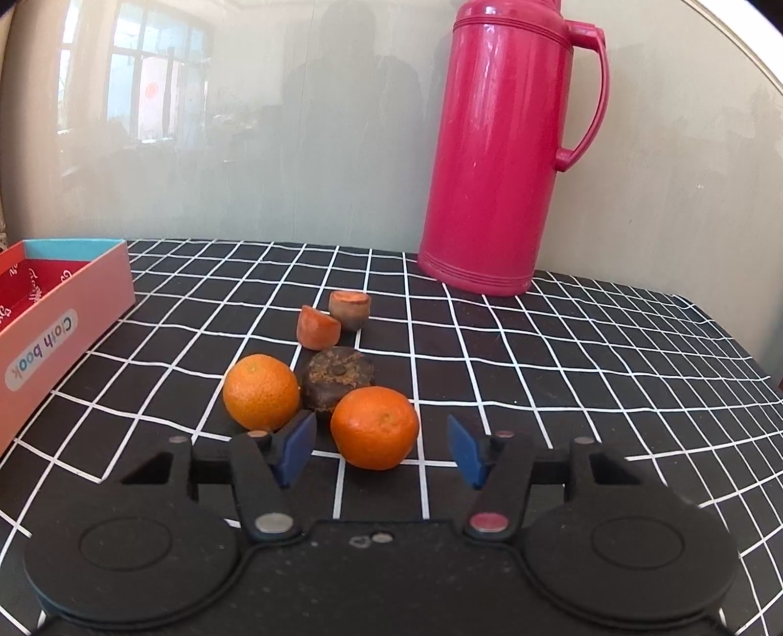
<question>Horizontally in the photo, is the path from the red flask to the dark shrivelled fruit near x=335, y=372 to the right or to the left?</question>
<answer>left</answer>
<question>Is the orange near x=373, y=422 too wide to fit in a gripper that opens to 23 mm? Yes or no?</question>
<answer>yes</answer>
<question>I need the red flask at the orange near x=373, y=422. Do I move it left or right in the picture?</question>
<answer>left</answer>
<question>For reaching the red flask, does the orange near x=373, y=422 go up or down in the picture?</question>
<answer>up</answer>
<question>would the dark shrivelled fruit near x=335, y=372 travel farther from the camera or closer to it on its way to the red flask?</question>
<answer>farther</answer>
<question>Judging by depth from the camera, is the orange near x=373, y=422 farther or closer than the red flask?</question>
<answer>closer</answer>
